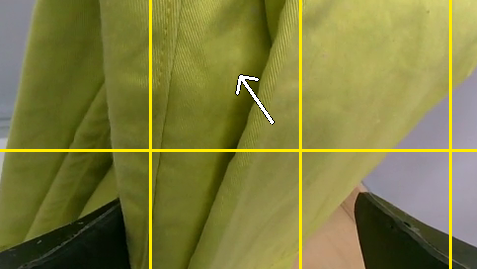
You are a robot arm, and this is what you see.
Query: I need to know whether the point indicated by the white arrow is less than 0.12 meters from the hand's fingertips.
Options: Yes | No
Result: Yes
